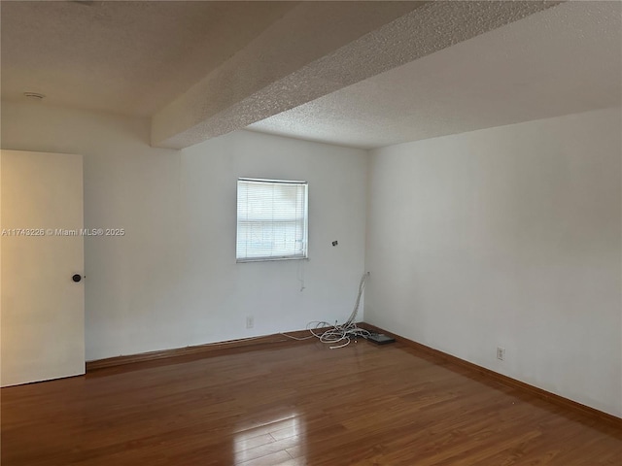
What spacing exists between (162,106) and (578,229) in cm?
350

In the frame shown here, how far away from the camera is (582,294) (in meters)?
3.25

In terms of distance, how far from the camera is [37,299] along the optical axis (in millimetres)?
3438

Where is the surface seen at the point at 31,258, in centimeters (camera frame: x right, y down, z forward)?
(-225, 21, 340)

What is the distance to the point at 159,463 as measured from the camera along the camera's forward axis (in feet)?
7.83

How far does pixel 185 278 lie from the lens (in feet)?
13.9

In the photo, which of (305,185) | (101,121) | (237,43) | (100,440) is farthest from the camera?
(305,185)

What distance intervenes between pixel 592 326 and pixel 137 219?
12.9 feet

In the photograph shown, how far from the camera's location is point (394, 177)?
5.03 meters

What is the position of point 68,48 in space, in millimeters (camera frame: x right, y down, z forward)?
(-1295, -988, 2252)

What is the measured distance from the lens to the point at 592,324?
319 cm

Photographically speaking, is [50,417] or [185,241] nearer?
[50,417]

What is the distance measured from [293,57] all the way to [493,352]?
10.8 ft

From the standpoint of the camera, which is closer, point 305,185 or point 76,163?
point 76,163

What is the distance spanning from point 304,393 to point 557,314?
84.1 inches

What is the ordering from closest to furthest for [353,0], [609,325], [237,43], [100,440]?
[353,0] → [237,43] → [100,440] → [609,325]

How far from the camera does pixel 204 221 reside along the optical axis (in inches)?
170

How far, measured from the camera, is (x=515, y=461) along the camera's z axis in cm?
253

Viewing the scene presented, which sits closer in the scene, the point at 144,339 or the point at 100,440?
the point at 100,440

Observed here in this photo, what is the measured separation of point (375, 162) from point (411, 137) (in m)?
0.86

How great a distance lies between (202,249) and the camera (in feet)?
14.2

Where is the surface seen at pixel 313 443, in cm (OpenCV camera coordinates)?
(2, 133, 266)

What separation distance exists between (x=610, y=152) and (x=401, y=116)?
61.0 inches
